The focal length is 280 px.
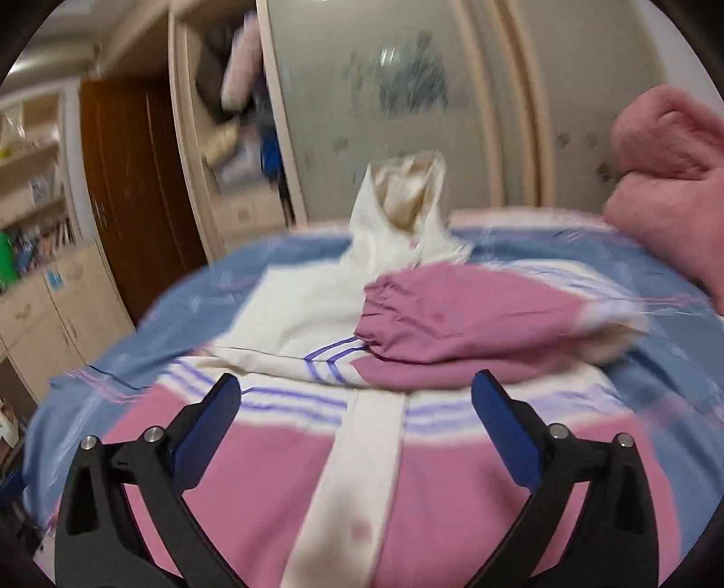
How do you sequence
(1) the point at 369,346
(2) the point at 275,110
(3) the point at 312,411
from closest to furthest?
(3) the point at 312,411 < (1) the point at 369,346 < (2) the point at 275,110

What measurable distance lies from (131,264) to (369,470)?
2064 millimetres

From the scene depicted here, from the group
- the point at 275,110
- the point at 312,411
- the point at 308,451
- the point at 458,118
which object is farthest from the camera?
the point at 275,110

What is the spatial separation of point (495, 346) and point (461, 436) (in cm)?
8.5

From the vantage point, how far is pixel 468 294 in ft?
0.899

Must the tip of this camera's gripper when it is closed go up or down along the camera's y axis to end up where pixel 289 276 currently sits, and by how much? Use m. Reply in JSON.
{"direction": "up", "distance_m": 0.067}

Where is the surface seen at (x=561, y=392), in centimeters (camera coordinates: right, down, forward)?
(19.5, 9.3, 20.3)

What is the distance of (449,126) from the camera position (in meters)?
0.823

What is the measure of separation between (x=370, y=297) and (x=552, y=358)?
21.9cm

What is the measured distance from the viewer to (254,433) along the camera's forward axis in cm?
22.9

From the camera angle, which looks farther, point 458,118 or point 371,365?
point 458,118

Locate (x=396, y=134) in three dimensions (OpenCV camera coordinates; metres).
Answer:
(0.137, -0.584, 0.885)

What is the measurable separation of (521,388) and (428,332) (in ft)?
0.363

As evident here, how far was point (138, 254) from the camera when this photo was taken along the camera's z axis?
152.6 cm

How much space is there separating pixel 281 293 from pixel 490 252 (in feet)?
1.391

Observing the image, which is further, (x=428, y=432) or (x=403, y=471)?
(x=428, y=432)

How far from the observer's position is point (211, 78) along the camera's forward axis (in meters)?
0.937

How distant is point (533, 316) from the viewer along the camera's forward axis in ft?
0.745

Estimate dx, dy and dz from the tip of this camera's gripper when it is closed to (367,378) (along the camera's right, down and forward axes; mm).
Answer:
(8, 46, 138)

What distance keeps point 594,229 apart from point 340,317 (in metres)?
0.793

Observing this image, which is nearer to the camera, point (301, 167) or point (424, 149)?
point (424, 149)

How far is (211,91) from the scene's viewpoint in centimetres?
97.1

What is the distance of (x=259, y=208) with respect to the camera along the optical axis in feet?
4.008

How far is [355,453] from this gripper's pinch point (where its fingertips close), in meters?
0.122

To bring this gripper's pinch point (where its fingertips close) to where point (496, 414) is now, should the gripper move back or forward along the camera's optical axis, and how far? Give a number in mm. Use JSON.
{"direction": "back", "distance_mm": 42}

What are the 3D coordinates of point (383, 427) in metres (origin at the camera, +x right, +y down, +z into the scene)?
(0.023, 0.118, 0.229)

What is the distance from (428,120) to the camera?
0.830 m
